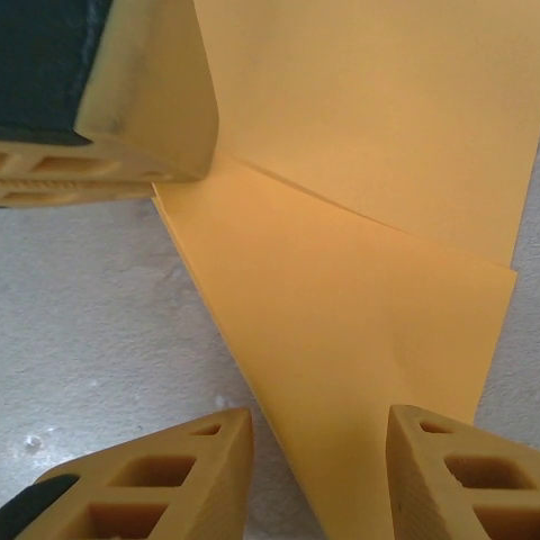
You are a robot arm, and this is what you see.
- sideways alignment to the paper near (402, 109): right by 0.02 m
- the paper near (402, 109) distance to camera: 0.11 m
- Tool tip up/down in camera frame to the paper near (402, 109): up
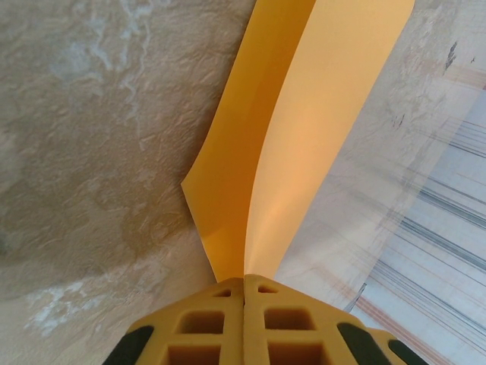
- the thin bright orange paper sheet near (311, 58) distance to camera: 0.10 m
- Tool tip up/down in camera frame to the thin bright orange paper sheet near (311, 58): up
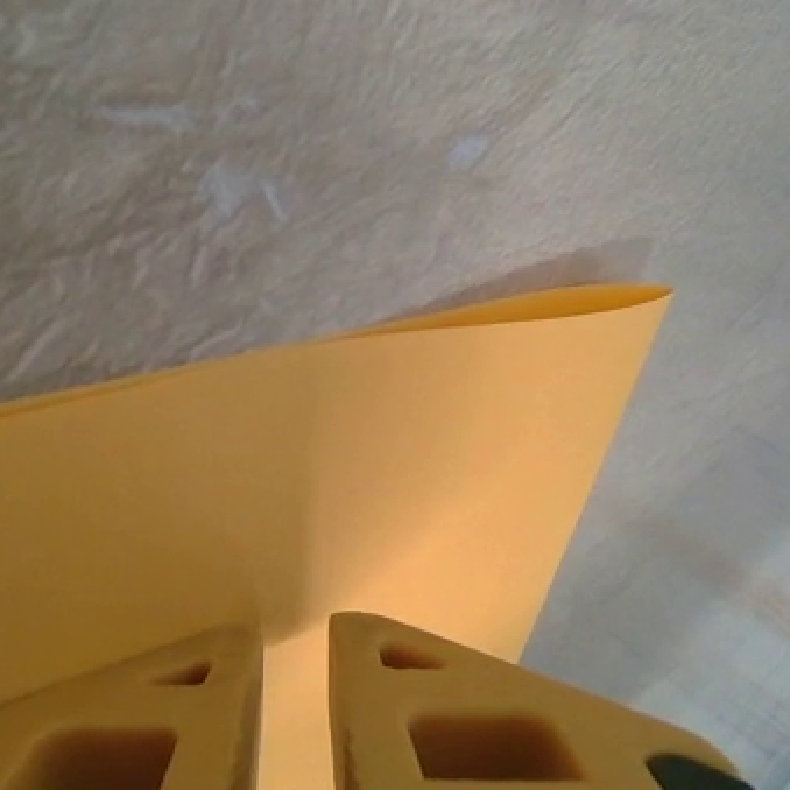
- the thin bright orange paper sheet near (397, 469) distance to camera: 0.10 m
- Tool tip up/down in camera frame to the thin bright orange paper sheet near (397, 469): up
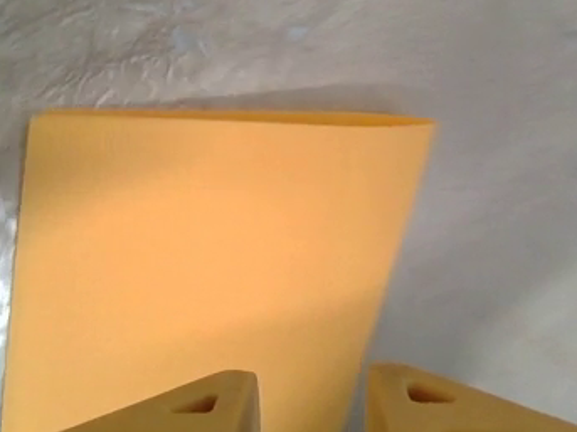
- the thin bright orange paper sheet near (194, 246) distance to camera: 0.13 m
